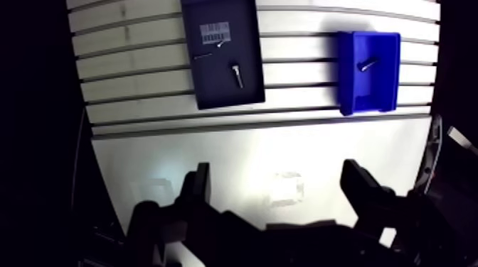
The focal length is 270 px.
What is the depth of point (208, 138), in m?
0.547
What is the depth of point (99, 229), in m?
1.919
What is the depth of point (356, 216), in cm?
64.7
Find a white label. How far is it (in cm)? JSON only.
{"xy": [215, 30], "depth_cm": 46.0}
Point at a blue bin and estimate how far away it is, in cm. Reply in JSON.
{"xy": [369, 48], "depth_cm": 47.5}
